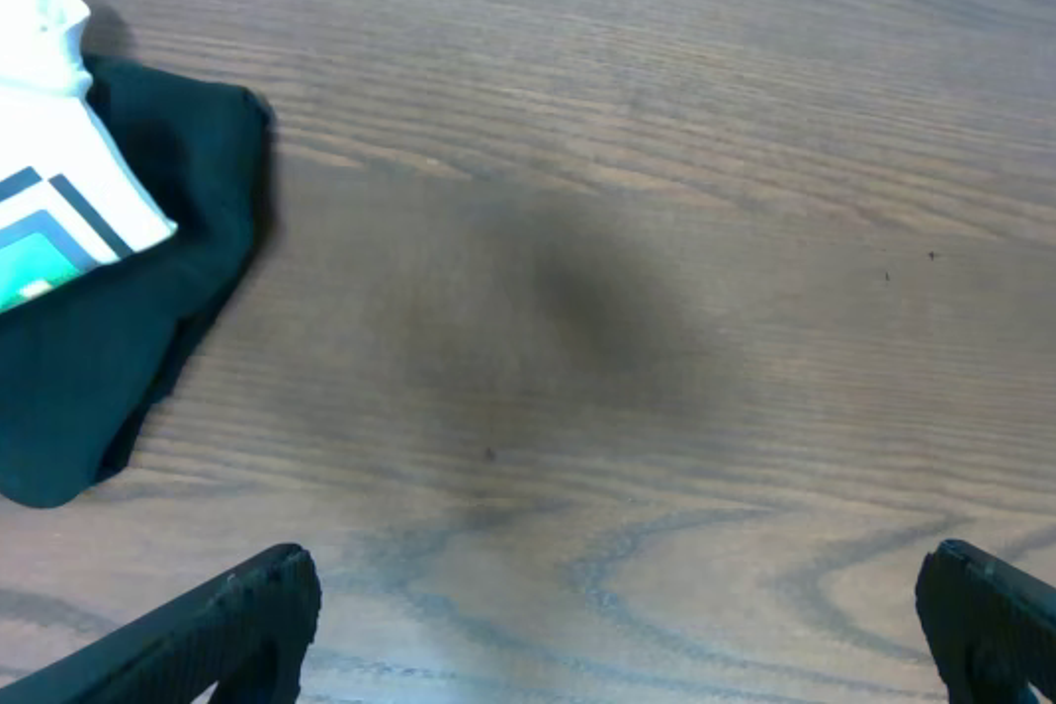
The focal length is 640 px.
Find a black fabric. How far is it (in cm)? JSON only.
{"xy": [88, 351], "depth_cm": 26.9}
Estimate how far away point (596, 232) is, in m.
0.372
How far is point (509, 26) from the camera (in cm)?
41.6
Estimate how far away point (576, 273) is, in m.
0.361
